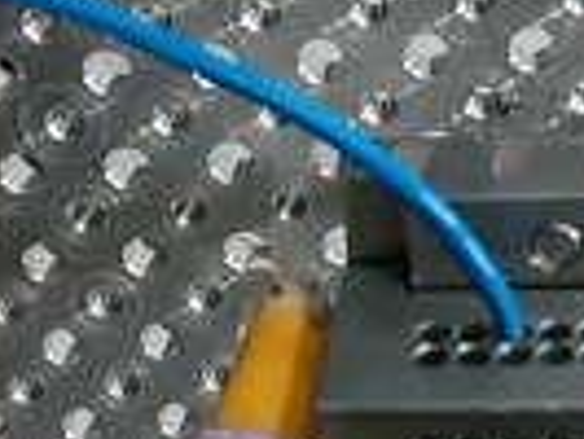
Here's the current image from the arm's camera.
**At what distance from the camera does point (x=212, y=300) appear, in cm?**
28.5 centimetres

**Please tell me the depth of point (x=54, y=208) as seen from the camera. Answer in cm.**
27.7 centimetres

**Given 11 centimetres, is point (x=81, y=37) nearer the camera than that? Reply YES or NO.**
NO

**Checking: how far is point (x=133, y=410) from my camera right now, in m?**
0.298 metres

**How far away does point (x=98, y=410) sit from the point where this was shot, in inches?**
11.8 inches

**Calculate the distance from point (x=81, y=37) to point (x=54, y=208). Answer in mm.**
38 millimetres

